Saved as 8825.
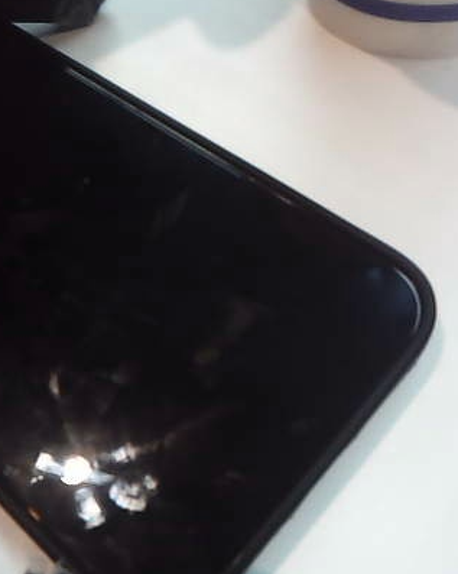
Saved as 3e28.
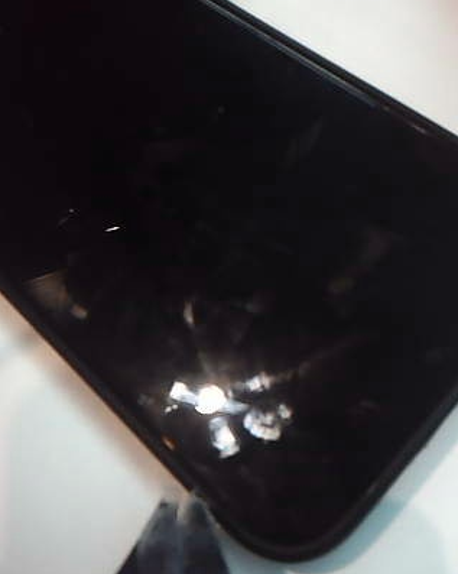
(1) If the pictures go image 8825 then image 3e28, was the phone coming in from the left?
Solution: yes
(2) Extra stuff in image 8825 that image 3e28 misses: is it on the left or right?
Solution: right
